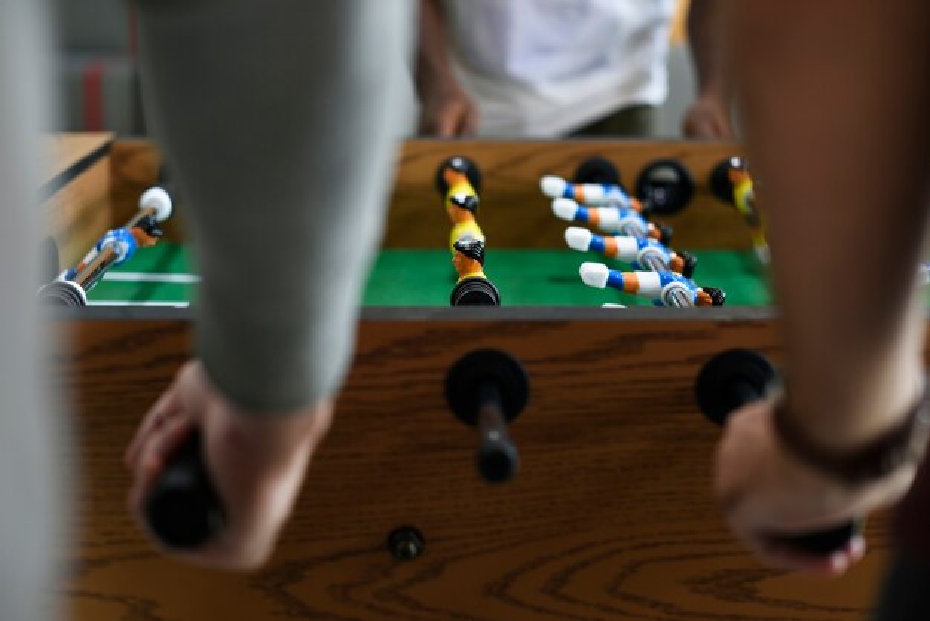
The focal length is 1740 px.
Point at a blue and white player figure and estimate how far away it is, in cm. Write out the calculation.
Pixel: (652, 285)
Edges: (578, 272), (725, 299)
Size in pixels = √((725 − 578)² + (299 − 272)²) = 149 px
Real size ≈ 10.5 cm
Distance from the camera = focal length × real size ÷ size in pixels = 1740 × 10.5 ÷ 149 = 122.6 cm
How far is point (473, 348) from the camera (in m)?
1.027
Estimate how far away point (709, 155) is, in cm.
151.0
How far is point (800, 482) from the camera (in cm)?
83.0
